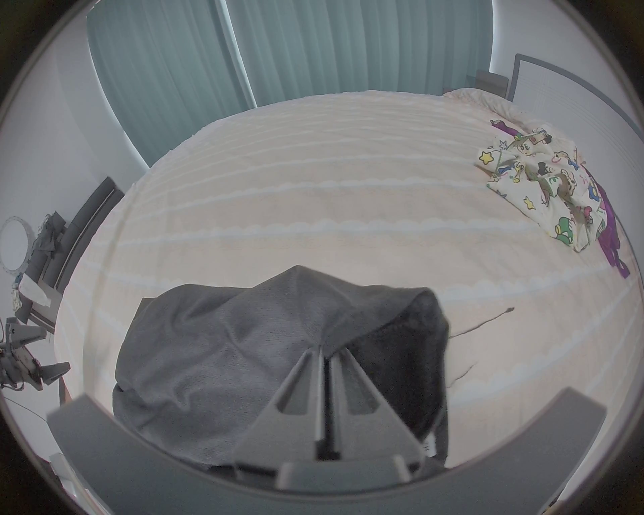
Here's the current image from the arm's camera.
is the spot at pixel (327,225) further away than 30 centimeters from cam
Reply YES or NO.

NO.

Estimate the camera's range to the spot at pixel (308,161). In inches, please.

Roughly 10 inches.

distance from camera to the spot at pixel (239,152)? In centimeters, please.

Roughly 36 centimeters.

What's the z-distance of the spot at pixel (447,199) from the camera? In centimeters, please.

Roughly 18 centimeters.

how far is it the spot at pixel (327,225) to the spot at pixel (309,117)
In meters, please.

Roughly 0.47 meters.

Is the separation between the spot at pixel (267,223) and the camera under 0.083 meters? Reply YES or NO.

NO.

